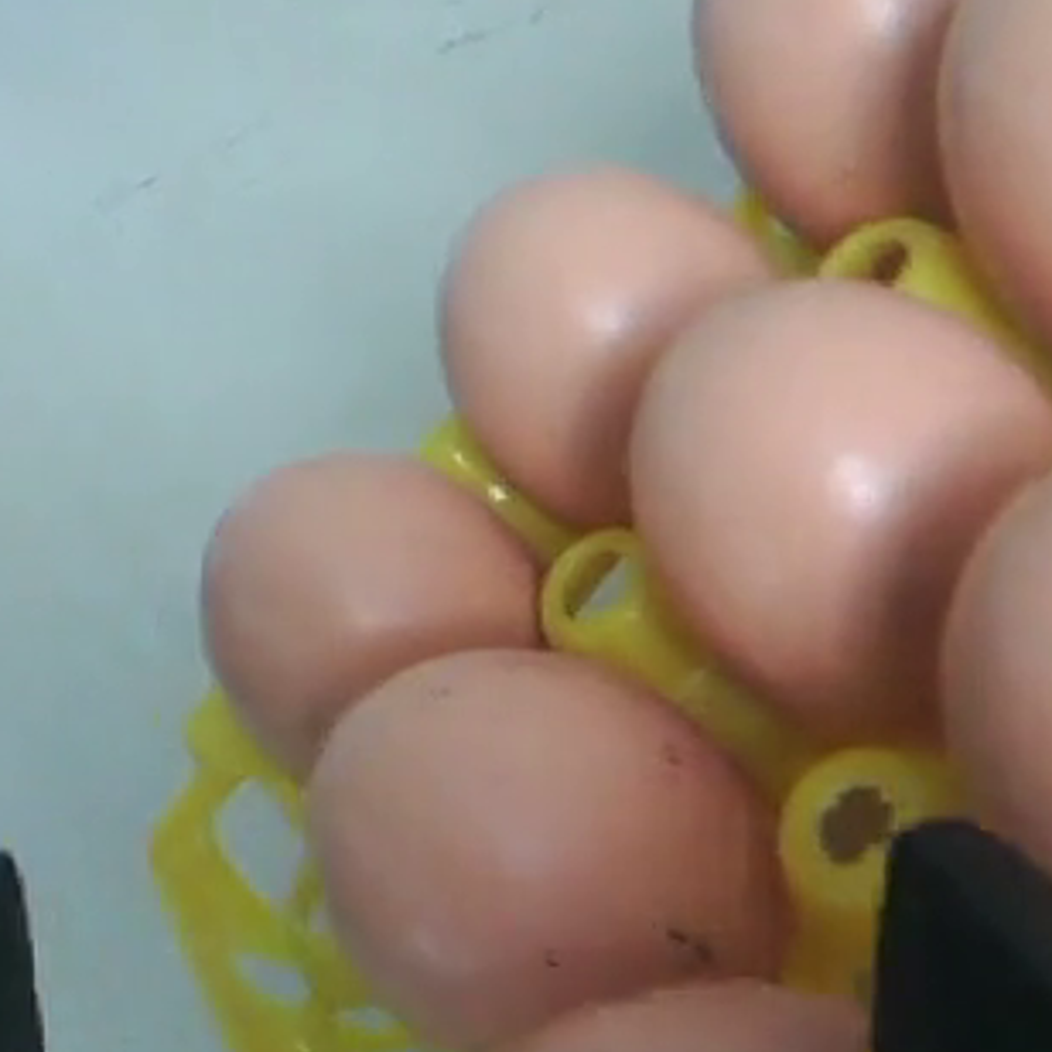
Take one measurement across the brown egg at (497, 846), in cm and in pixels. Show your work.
Actual size ≈ 4.2 cm
Opposite edges: (328, 893), (743, 779)
Apparent size = sqrt((743 - 328)^2 + (893 - 779)^2) = 430 px
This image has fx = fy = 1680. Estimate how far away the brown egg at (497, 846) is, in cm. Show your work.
Distance = focal length * actual size / apparent size = 1680 * 4.2 / 430 = 16.4 cm
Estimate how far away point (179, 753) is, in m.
0.312
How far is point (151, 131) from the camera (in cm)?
48.6
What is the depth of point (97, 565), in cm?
36.9
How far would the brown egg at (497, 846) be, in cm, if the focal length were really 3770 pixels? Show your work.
Distance = focal length * actual size / apparent size = 3770 * 4.2 / 430 = 36.8 cm
